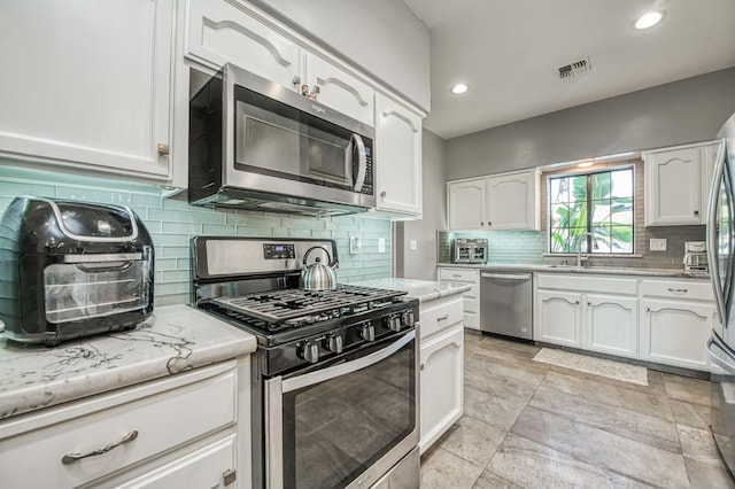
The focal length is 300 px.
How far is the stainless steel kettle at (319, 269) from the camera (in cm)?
153.3
